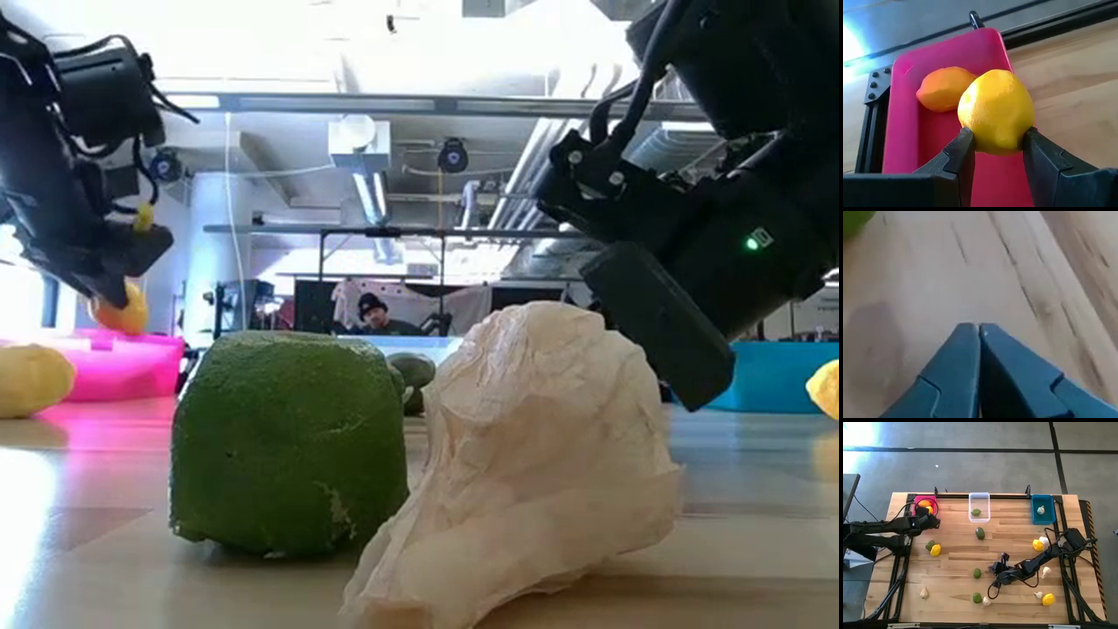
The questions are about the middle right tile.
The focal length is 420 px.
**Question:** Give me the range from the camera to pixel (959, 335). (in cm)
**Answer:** 9.7 cm

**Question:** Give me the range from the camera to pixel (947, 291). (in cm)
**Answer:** 12.6 cm

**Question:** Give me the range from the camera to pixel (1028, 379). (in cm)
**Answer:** 7.6 cm

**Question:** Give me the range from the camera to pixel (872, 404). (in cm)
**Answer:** 10.8 cm

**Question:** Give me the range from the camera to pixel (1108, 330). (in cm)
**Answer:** 12.9 cm

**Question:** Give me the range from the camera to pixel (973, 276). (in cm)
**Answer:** 12.9 cm

